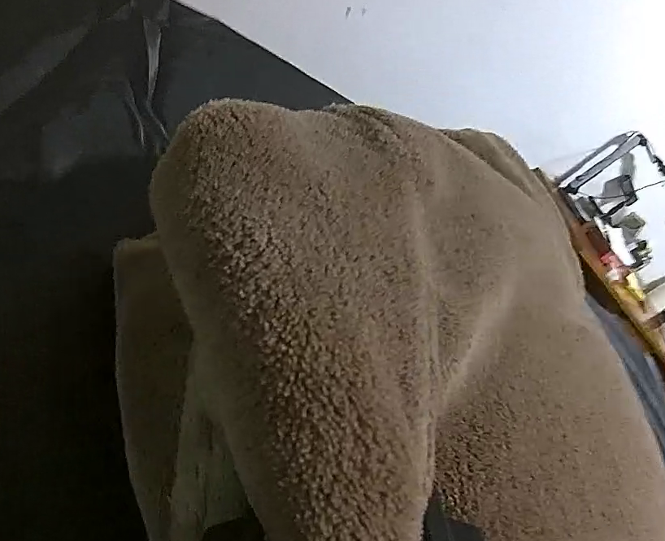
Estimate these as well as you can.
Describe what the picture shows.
A fuzzy brown piece of fabric fills most of the view, with a dark, shiny surface on the left, a pale wall above, and a cluttered wooden surface on the right.

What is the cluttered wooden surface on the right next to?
The cluttered wooden surface is next to a pale wall.

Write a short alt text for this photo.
Fuzzy brown fabric near a cluttered desk

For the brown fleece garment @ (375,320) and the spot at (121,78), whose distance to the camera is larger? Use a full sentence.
Between the brown fleece garment @ (375,320) and the spot at (121,78), the object deeper in the scene is the spot at (121,78).

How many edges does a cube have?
A cube has 12 edges.

